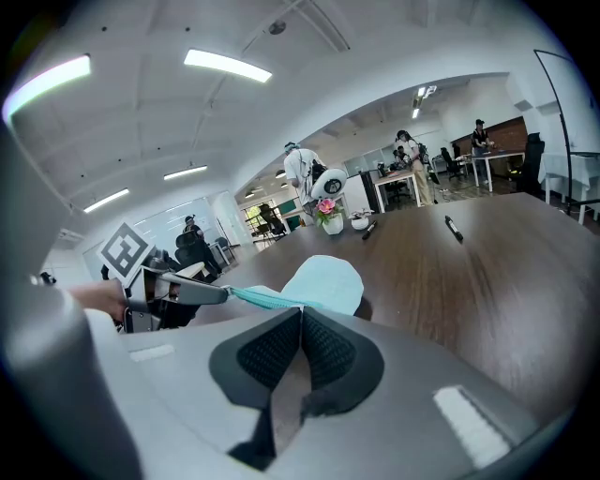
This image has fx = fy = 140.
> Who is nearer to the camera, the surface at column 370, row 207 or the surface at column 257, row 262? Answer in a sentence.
The surface at column 257, row 262 is closer.
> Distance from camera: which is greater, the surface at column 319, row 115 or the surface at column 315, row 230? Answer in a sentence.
My answer is the surface at column 319, row 115.
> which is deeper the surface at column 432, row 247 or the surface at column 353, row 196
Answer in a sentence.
The farther one is the surface at column 353, row 196.
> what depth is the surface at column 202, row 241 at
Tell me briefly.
176 cm, roughly.
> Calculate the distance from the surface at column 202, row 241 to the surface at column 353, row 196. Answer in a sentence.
They're about 268 cm apart.
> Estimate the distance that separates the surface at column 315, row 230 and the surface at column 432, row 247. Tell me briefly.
55 cm or so.
